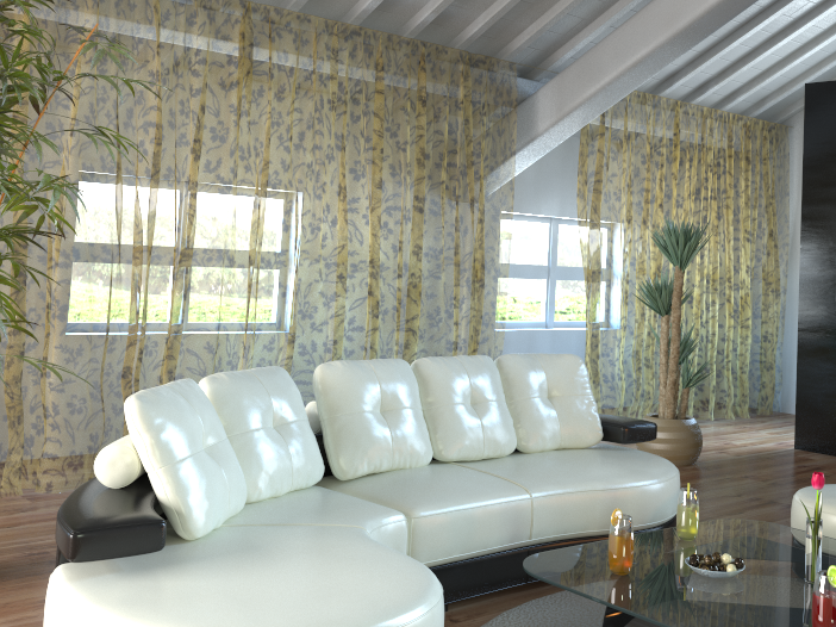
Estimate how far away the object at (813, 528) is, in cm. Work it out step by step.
Opposite edges: (814, 471), (809, 583)
Physical size ≈ 33.4 cm
Apparent size = √((814 - 809)² + (583 - 471)²) = 112 px
Focal length ≈ 1060 px
Depth = focal length × physical size / apparent size = 1060 × 33.4 / 112 = 316.1 cm
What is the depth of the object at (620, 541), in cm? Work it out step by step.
Opposite edges: (619, 509), (619, 575)
Physical size ≈ 19.5 cm
Apparent size = 575 - 509 = 66 px
Depth = focal length × physical size / apparent size = 1060 × 19.5 / 66 = 313.2 cm
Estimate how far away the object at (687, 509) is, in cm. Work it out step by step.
Opposite edges: (687, 484), (687, 540)
Physical size ≈ 18.9 cm
Apparent size = 540 - 484 = 56 px
Depth = focal length × physical size / apparent size = 1060 × 18.9 / 56 = 357.8 cm
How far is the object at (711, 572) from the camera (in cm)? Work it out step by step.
Opposite edges: (685, 562), (745, 567)
Physical size ≈ 17.9 cm
Apparent size = √((745 - 685)² + (567 - 562)²) = 60 px
Depth = focal length × physical size / apparent size = 1060 × 17.9 / 60 = 316.2 cm
